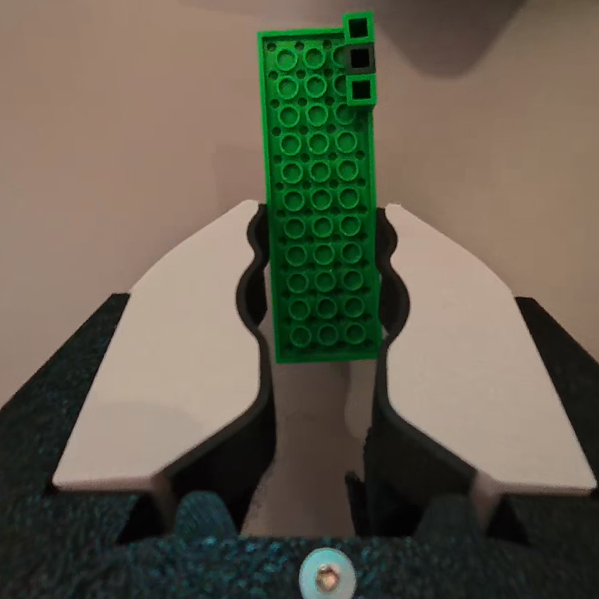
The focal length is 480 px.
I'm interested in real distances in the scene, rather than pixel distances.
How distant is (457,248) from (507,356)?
0.105 ft

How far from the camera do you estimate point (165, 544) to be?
57 millimetres

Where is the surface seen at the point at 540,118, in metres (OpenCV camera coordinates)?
(0.100, -0.076, 0.188)

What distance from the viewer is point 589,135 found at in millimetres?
186

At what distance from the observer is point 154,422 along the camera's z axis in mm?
73

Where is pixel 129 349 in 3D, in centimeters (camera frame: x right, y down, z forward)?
(-2.8, 0.7, 8.4)

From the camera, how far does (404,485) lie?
0.254 ft

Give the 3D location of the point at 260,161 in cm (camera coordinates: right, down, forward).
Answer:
(-1.5, -5.7, 18.9)

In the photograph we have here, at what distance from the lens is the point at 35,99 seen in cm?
19.5

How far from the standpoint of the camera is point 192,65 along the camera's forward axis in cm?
19.5

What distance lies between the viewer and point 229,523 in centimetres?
6.2

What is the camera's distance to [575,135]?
0.610 feet

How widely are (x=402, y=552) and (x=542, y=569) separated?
15mm

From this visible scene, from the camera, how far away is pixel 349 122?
0.13 m
